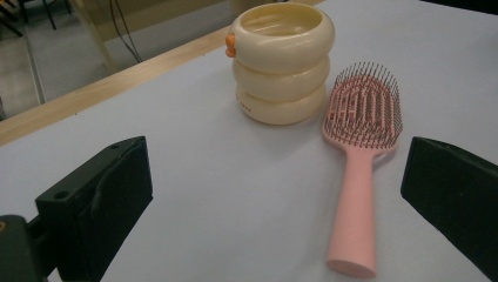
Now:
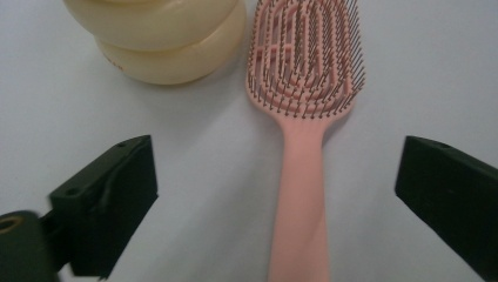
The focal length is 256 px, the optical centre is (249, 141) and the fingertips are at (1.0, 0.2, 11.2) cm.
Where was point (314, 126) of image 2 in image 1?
[367, 151]
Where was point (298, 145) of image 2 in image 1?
[355, 162]
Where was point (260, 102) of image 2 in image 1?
[332, 137]
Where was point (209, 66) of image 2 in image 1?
[302, 115]
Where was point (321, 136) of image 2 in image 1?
[371, 159]
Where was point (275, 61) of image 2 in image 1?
[342, 118]
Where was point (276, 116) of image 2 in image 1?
[342, 145]
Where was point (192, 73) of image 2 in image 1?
[290, 118]
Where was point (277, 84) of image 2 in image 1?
[343, 129]
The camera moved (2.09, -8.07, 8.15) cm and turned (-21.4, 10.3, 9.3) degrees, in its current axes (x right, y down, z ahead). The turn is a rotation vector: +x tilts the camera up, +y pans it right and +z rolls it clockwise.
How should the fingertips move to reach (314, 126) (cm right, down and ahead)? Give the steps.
Same point in image 1: (367, 151)
Lens distortion: small
With the camera's turn undone = (367, 151) rotated by (21.4, -10.3, -9.3) degrees = (313, 39)
Shift in y = 39 - 126 = -87 px
Pixels from centre = 39 - 141 = -102 px
Depth = (focal length · move down - pixels from centre · move ahead) / shift = (256 · (-8.07) - (-102) · 8.15) / (-87) = (-2065.92 - (-831.3)) / (-87) = -1234.62 / (-87) = 14.2 cm
Right of the camera = (x - centre x) · depth / focal length = (314 - 249) · 14.2 / 256 = 3.6 cm
Down from the camera = (y - centre y) · depth / focal length = (126 - 141) · 14.2 / 256 = -0.8 cm
Offset = (right, down, depth) - fingertips = (3.6, -0.8, 14.2) - (1.0, 0.2, 11.2) = (2.6, -1.0, 3.0) cm
Would closing now pinch that exact spot? no
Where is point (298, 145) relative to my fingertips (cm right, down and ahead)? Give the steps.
Same point in image 1: (355, 162)
Lens distortion: small
With the camera's turn undone = (355, 162) rotated by (21.4, -10.3, -9.3) degrees = (302, 52)
Shift in y = 52 - 145 = -93 px
Pixels from centre = 52 - 141 = -89 px
Depth = (focal length · move down - pixels from centre · move ahead) / shift = (256 · (-8.07) - (-89) · 8.15) / (-93) = (-2065.92 - (-725.35)) / (-93) = -1340.57 / (-93) = 14.4 cm
Right of the camera = (x - centre x) · depth / focal length = (298 - 249) · 14.4 / 256 = 2.8 cm
Down from the camera = (y - centre y) · depth / focal length = (145 - 141) · 14.4 / 256 = 0.2 cm
Offset = (right, down, depth) - fingertips = (2.8, 0.2, 14.4) - (1.0, 0.2, 11.2) = (1.8, 0.0, 3.2) cm
Would closing now pinch that exact spot? no
